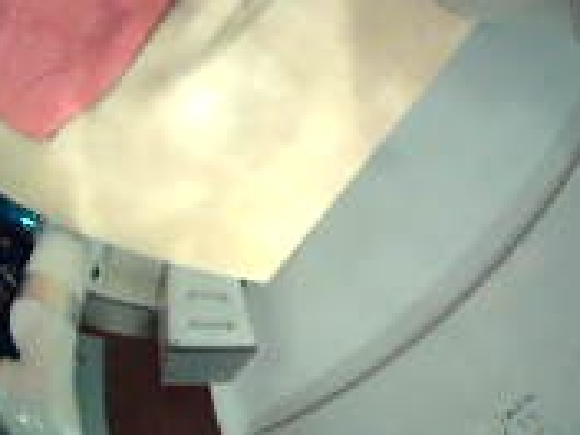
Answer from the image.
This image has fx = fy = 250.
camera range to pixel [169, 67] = 21 cm
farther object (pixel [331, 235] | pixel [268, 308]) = Pixel [268, 308]
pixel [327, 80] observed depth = 26 cm
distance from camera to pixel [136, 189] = 28 cm
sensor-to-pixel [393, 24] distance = 23 cm
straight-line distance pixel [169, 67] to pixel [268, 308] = 121 cm
